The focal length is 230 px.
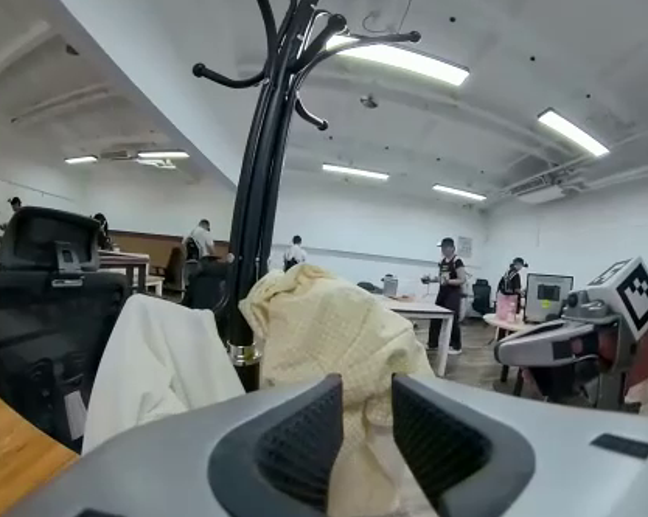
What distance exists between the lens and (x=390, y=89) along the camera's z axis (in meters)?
2.535

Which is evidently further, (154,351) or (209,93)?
(209,93)

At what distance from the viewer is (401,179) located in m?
4.993

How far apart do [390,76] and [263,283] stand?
3.238 metres

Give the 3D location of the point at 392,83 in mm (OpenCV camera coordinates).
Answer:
(764, -2173, 2400)

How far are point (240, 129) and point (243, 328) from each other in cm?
362.1

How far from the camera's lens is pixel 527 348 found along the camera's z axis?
16.9cm

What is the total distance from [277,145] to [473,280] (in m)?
6.414

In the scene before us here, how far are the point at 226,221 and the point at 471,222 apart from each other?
6.001m

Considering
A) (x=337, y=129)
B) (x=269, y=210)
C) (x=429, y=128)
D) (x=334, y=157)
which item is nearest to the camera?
(x=269, y=210)

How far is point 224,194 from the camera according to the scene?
5208 millimetres

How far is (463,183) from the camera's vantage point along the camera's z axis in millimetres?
4516

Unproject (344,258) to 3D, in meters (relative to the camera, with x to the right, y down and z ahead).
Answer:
(0.456, -0.001, 5.320)

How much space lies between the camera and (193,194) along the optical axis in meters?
5.118

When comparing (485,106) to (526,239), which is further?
(526,239)

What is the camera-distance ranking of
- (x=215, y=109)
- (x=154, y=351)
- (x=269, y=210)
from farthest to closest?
(x=215, y=109), (x=269, y=210), (x=154, y=351)

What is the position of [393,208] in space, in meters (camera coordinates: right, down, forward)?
(1.631, -1.192, 5.285)

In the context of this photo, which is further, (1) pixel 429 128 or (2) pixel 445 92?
(1) pixel 429 128

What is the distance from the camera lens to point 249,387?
27.9 centimetres

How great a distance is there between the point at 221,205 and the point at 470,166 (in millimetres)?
5386

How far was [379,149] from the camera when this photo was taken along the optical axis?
4.091m

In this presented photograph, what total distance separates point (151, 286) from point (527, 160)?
238.71 inches

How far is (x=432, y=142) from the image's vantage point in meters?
3.501
